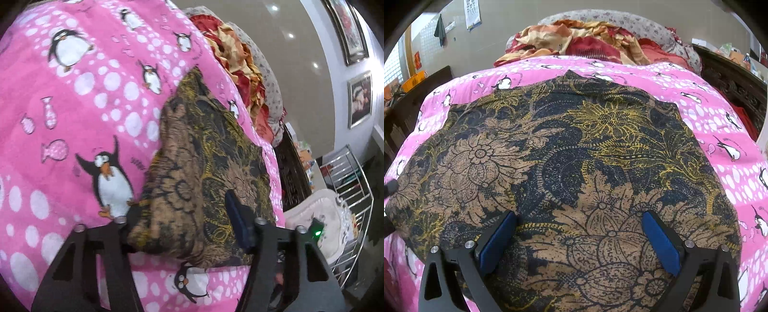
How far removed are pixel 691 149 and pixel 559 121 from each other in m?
0.16

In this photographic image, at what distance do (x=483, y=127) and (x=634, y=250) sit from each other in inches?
8.90

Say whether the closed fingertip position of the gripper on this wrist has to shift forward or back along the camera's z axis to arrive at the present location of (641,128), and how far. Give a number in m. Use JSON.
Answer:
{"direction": "forward", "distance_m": 0.023}

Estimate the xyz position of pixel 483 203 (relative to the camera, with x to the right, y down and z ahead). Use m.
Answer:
(-0.083, 0.030, 0.110)

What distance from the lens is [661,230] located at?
7.5 centimetres

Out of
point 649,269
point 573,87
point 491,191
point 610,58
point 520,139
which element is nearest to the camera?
point 649,269

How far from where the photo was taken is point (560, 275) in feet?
0.26

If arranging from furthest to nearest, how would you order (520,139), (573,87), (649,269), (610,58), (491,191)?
(610,58) > (573,87) > (520,139) > (491,191) > (649,269)

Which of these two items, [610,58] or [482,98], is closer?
[482,98]

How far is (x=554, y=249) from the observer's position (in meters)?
0.09

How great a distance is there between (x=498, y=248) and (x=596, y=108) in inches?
6.99

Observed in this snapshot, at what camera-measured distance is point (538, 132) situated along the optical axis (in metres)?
0.16

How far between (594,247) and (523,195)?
66 mm

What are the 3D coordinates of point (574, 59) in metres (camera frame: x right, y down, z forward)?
(-0.008, -0.312, 0.337)

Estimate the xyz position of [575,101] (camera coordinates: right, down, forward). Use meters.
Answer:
(-0.002, -0.088, 0.181)

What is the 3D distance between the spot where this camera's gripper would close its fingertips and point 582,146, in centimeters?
5.9

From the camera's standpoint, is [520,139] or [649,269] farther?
[520,139]

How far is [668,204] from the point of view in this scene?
0.346 ft

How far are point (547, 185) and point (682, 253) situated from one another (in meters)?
0.10

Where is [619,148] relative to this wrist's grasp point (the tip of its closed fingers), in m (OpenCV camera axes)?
(0.040, -0.056, 0.010)

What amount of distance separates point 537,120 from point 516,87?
0.348 ft

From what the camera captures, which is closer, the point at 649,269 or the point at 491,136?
the point at 649,269

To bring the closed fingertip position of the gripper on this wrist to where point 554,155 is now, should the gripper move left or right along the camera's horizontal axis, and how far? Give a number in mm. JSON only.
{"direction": "left", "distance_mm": 22}

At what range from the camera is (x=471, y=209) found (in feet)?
0.35

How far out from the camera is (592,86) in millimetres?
190

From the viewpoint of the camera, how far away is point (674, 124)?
15.9 cm

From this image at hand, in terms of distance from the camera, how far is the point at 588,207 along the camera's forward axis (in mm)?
108
